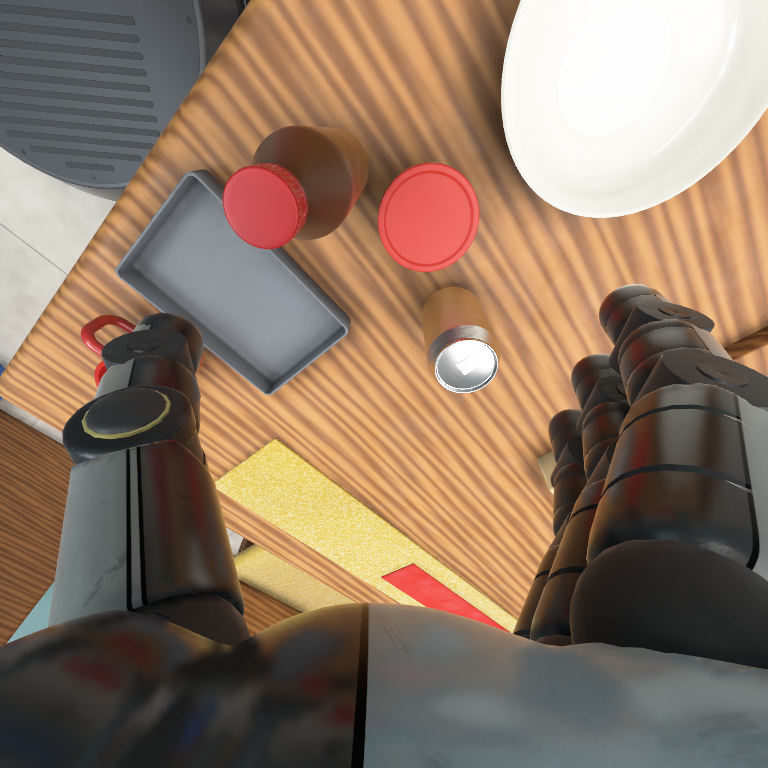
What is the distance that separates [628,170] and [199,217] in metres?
0.391

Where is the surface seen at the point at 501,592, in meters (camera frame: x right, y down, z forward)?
(0.240, 0.425, 0.748)

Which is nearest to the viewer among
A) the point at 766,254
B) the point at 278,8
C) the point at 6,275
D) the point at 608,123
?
the point at 278,8

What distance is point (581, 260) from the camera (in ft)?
1.221

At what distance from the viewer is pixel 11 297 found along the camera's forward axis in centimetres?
122.0

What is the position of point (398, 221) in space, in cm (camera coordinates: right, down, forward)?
(1.2, -13.6, 30.8)

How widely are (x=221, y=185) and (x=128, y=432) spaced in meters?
0.330

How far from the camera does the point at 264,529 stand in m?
0.653

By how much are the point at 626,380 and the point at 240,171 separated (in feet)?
0.510

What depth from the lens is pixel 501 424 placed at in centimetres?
49.7

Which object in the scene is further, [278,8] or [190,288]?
[190,288]

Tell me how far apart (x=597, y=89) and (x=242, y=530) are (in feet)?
2.454

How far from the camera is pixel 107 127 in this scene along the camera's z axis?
68.9 cm

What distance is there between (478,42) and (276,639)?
1.276 feet

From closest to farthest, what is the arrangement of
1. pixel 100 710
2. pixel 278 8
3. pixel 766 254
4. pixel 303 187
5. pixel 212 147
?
pixel 100 710 < pixel 303 187 < pixel 278 8 < pixel 212 147 < pixel 766 254

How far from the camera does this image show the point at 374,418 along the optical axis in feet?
1.638

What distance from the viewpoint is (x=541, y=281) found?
386mm

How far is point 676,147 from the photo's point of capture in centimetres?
29.7

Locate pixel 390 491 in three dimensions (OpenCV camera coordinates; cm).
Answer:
(1.0, 17.1, 58.3)

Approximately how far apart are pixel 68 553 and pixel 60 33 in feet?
3.150

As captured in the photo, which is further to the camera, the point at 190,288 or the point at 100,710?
the point at 190,288

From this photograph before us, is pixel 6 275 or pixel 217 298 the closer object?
pixel 217 298

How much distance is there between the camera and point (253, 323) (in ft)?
1.383
